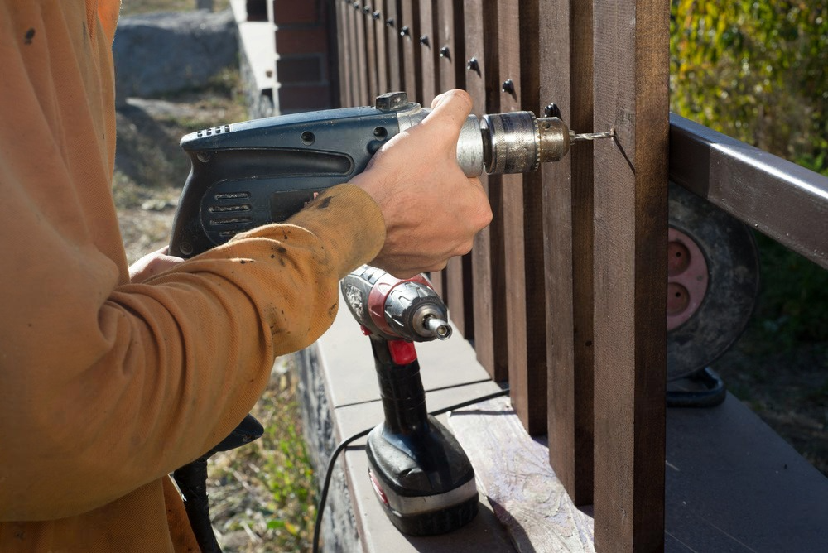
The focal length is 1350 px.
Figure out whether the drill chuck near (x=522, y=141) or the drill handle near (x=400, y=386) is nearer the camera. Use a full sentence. Of the two, the drill handle near (x=400, y=386) and the drill chuck near (x=522, y=141), the one nearest the camera is the drill chuck.
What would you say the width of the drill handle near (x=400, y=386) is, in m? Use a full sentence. The drill handle near (x=400, y=386) has a width of 0.039 m.
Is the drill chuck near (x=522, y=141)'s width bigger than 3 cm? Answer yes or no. Yes.
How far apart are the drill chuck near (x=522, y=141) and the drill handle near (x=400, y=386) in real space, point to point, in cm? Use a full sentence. The 3D distance between the drill chuck near (x=522, y=141) and the drill handle near (x=400, y=386) comes to 30.6 cm.
